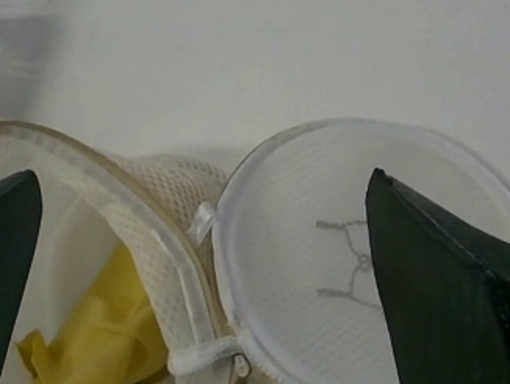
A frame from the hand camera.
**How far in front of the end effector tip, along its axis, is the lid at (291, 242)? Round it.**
7cm.

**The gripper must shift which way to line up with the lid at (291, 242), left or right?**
Right.

